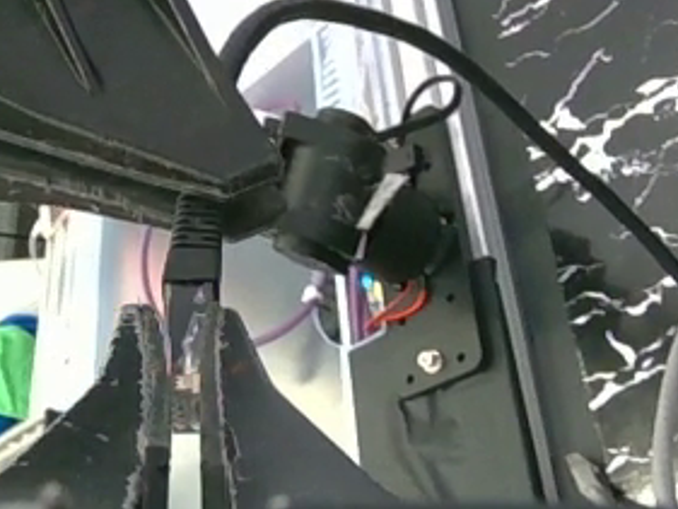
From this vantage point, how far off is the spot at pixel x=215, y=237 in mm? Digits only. 160
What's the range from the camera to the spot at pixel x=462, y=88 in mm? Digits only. 661
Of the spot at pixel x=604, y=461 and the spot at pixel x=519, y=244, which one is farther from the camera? spot at pixel x=519, y=244
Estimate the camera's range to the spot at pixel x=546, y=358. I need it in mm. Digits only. 557
